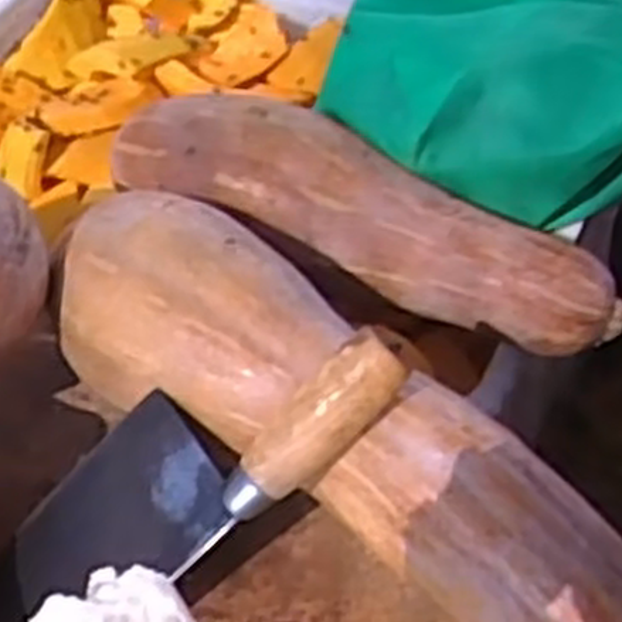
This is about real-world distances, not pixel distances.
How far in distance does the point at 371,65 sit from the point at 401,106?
0.039 m

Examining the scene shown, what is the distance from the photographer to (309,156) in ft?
1.996

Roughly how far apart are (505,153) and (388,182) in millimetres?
69

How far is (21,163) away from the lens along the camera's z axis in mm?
771

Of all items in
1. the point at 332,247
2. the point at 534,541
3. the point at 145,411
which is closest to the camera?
the point at 534,541

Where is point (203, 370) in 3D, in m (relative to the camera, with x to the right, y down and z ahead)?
(-0.050, 0.027, 0.511)

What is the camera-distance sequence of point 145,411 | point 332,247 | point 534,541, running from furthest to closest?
point 332,247, point 145,411, point 534,541

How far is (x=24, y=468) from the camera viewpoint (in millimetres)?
596

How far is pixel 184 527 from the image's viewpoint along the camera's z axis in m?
0.490

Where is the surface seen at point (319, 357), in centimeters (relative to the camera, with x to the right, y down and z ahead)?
(0.4, 2.1, 50.4)

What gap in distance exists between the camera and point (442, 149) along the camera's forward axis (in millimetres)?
607

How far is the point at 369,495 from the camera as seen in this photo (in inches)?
18.89

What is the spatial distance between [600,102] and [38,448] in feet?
1.204

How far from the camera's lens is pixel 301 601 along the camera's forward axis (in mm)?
532

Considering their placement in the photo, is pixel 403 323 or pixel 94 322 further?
pixel 403 323

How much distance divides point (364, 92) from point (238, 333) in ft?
0.617

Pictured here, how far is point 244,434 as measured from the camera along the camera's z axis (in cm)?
50.9

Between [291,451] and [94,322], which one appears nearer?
[291,451]

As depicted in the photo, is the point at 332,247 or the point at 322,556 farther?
the point at 332,247

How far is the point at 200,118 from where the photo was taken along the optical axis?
63.4 cm

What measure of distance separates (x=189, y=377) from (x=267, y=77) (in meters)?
0.371

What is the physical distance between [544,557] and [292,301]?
0.550 ft

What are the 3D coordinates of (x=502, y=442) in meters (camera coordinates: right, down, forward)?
(0.083, 0.057, 0.473)
